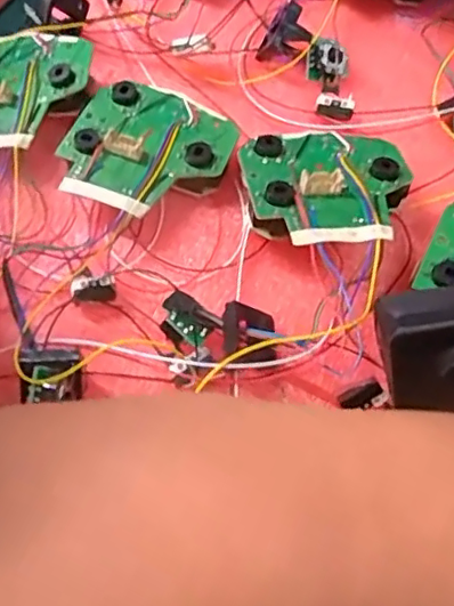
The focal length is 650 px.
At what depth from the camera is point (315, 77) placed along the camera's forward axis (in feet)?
0.796

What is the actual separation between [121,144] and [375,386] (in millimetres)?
112

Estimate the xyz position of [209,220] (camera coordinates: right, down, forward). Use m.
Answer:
(-0.006, -0.028, 0.218)

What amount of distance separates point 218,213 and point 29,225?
0.208 feet

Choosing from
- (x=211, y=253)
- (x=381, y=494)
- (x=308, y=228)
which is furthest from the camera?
(x=211, y=253)

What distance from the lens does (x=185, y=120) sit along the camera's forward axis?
0.223 meters

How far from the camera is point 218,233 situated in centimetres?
21.5

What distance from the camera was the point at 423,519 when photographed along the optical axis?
114mm

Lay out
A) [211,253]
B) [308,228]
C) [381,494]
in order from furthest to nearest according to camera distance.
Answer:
[211,253], [308,228], [381,494]

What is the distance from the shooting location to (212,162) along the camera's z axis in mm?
215

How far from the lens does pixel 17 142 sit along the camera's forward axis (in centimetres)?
21.5

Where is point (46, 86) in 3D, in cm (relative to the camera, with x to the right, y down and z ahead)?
(-6.4, -7.7, 22.5)

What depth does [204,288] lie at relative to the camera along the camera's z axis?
207mm

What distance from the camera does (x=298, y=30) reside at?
0.239m

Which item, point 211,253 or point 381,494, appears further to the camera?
point 211,253

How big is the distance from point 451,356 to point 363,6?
179 mm

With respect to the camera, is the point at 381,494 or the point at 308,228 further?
the point at 308,228

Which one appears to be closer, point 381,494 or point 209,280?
point 381,494

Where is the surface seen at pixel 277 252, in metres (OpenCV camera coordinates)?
(0.016, -0.017, 0.213)

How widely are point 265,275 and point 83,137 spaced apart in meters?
0.077

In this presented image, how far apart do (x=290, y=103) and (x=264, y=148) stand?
0.037 metres

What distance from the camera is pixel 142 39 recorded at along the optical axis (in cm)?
25.2

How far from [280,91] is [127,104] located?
0.190ft
